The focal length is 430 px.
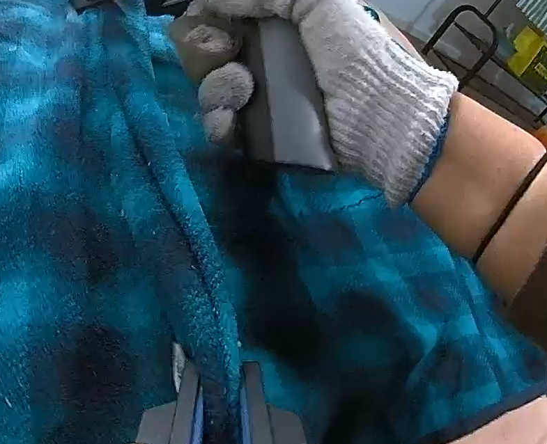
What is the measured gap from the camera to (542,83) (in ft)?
7.718

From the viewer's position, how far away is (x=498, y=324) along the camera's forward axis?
288 millimetres

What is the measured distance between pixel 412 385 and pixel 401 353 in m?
0.018

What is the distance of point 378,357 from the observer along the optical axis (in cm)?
21.1

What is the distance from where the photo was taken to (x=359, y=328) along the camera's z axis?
0.717 ft

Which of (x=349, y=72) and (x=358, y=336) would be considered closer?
(x=349, y=72)

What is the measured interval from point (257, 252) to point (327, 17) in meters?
0.121

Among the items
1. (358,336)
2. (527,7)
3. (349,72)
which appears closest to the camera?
(349,72)

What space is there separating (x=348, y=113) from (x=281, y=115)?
0.088ft

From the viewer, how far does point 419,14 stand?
2345 millimetres

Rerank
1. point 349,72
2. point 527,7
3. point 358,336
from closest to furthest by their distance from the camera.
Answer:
point 349,72
point 358,336
point 527,7

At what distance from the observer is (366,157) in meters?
0.163

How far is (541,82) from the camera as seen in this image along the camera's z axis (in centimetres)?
234.0

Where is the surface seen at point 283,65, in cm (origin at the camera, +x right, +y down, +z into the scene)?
(0.5, -6.6, 17.2)

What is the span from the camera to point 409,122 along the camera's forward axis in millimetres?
152

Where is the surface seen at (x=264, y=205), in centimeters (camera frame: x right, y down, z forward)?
(-0.5, -0.9, 24.2)

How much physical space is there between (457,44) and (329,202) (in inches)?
106.48

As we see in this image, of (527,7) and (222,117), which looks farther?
(527,7)

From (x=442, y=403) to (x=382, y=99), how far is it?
0.168 meters

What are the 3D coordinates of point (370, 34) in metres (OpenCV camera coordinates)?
(0.038, -0.072, 0.151)

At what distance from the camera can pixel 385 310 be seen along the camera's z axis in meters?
0.235

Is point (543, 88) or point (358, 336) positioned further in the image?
point (543, 88)

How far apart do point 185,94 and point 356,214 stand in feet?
0.431
